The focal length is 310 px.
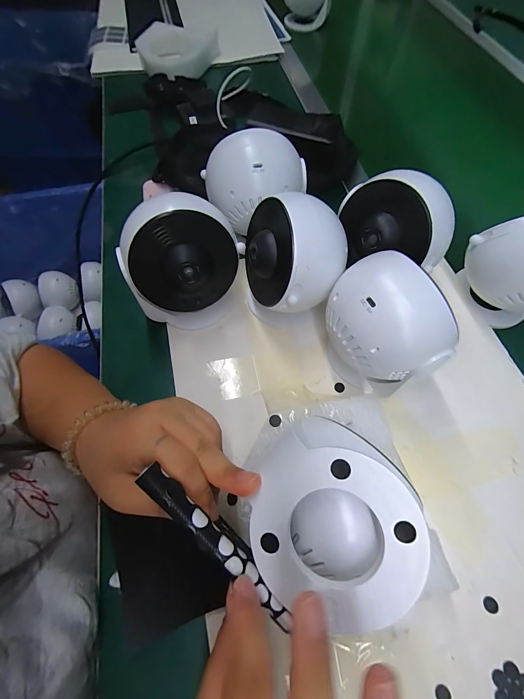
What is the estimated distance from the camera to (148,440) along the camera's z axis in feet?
0.579

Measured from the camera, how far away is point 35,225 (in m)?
0.739

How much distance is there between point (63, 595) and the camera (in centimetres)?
21.2

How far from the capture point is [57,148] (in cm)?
116.4

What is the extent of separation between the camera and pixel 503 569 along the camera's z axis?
0.811ft

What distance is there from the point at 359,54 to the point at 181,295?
1.277 metres

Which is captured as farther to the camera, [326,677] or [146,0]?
[146,0]

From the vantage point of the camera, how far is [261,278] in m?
0.295

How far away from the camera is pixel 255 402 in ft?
1.006

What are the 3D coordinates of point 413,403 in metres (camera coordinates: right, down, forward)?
(0.148, 0.053, 0.304)

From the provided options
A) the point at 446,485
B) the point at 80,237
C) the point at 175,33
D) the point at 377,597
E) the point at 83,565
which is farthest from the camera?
the point at 80,237

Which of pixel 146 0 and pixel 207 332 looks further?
pixel 146 0

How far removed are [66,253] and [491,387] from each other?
36.07 inches

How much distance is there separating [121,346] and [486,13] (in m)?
1.112

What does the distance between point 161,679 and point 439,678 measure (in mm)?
197

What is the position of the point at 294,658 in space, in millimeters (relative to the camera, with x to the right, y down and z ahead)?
(11, 108, 109)

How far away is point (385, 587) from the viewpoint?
148 millimetres

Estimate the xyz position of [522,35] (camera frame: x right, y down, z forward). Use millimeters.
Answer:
(603, -728, 721)

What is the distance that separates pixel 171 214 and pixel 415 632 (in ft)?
1.208

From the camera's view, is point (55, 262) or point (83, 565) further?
point (55, 262)

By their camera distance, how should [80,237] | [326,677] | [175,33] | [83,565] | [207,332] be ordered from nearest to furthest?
[326,677] → [83,565] → [207,332] → [175,33] → [80,237]

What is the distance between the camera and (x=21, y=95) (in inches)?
42.21

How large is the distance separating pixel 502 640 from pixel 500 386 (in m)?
0.206
